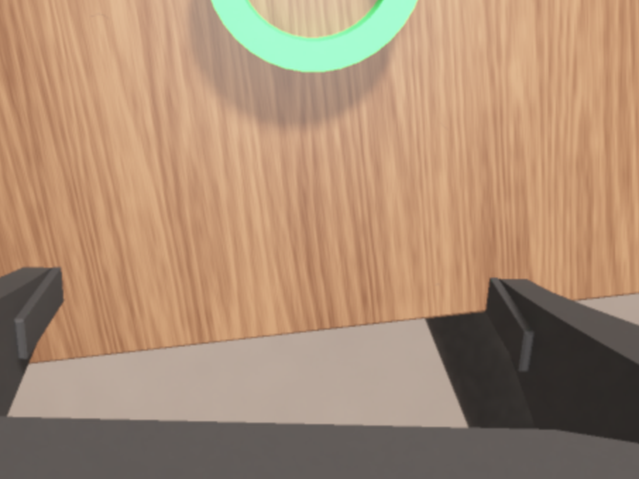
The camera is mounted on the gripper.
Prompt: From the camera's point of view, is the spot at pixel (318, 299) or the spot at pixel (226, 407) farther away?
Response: The more distant is the spot at pixel (226, 407).

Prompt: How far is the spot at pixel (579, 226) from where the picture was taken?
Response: 41.7 cm, roughly.

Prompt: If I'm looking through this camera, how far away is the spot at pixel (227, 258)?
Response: 41.5 cm.

